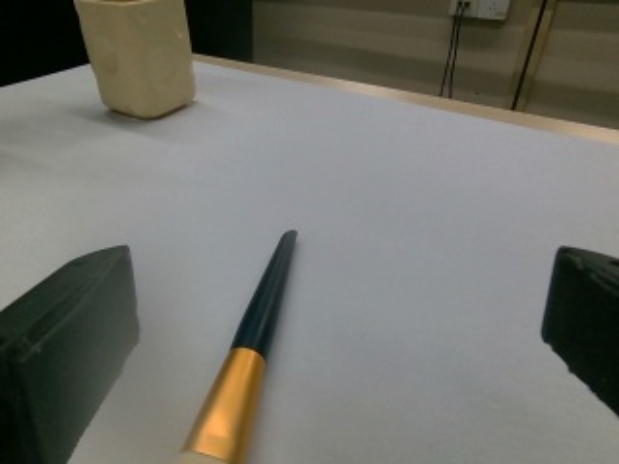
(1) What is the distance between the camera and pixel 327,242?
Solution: roughly 10.4 in
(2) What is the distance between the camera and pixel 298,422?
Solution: roughly 6.6 in
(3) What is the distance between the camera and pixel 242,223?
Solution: roughly 11.0 in
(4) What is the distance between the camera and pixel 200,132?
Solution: roughly 15.8 in
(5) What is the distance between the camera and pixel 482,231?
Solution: roughly 10.8 in
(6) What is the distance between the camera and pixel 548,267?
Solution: roughly 9.6 in
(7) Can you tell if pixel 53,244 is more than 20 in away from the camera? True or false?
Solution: false
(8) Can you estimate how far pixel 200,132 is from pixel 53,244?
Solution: roughly 7.3 in
